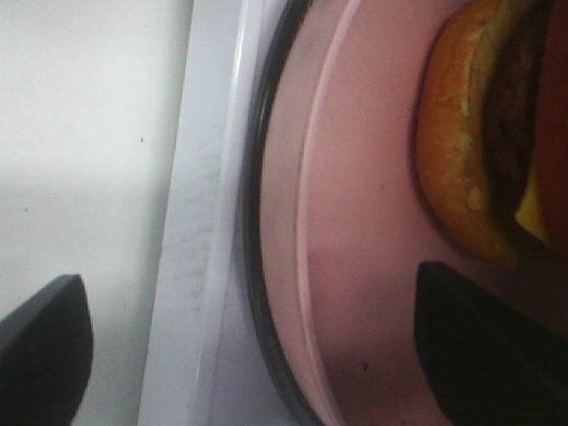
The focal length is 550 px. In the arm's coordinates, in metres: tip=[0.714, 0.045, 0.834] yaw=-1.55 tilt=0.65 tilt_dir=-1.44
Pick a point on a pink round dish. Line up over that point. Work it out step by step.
Pink round dish: pixel (348, 228)
Spot straight below the gripper: (91, 199)
Gap right in the picture ≈ 0.064 m
Gap up in the picture ≈ -0.007 m
Picture right, in the arm's axes = (cos(yaw), sin(yaw)) = (cos(-1.55), sin(-1.55)) = (0.021, -1.000)
Picture up, in the arm's axes = (-sin(yaw), cos(yaw)) = (1.000, 0.021)
Move = gap right × picture right + gap up × picture up = 0.064 × (0.021, -1.000) + (-0.007) × (1.000, 0.021) = (-0.006, -0.064) m
Target = tip + move = (0.714, 0.045) + (-0.006, -0.064) = (0.708, -0.019) m
Length of the move = √((-0.006)² + (-0.064)²) = 0.064 m
Lined up to begin with (within 0.02 m)? 0.064 ≥ 0.02, so no
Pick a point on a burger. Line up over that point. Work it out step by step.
Burger: pixel (506, 123)
Spot straight below the gripper: (91, 199)
Gap right in the picture ≈ 0.095 m
Gap up in the picture ≈ 0.030 m
Picture right, in the arm's axes = (cos(yaw), sin(yaw)) = (cos(-1.55), sin(-1.55)) = (0.021, -1.000)
Picture up, in the arm's axes = (-sin(yaw), cos(yaw)) = (1.000, 0.021)
Move = gap right × picture right + gap up × picture up = 0.095 × (0.021, -1.000) + 0.030 × (1.000, 0.021) = (0.032, -0.094) m
Target = tip + move = (0.714, 0.045) + (0.032, -0.094) = (0.746, -0.049) m
Length of the move = √(0.032² + (-0.094)²) = 0.099 m
Lined up to begin with (within 0.02 m)? 0.099 ≥ 0.02, so no
